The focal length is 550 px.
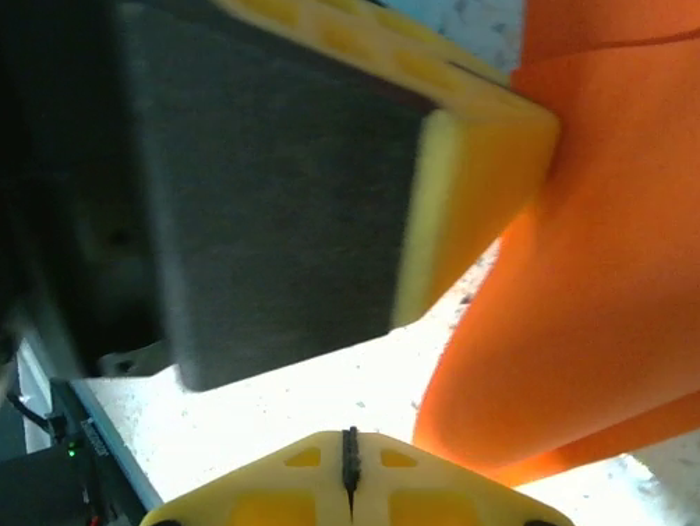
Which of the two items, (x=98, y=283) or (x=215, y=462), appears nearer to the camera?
(x=98, y=283)

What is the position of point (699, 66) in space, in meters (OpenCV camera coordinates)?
(0.048, -0.027, 0.074)

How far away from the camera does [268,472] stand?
0.244 feet

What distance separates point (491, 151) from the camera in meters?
0.071

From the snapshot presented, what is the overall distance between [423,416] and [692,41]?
88mm

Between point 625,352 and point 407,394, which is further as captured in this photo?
point 407,394

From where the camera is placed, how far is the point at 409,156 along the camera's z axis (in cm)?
6.3

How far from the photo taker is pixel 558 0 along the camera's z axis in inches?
3.54

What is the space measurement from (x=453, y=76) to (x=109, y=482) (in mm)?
361

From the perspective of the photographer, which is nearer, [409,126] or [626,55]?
[409,126]

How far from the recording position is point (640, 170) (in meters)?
0.081

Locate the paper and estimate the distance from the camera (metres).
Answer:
(650, 240), 0.080 metres

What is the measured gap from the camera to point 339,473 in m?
0.074

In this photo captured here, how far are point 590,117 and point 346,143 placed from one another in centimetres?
4.8

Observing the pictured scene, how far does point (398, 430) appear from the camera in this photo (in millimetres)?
137

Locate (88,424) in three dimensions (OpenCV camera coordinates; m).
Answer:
(-0.186, 0.115, 0.384)

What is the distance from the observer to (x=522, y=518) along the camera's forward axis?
0.062 m
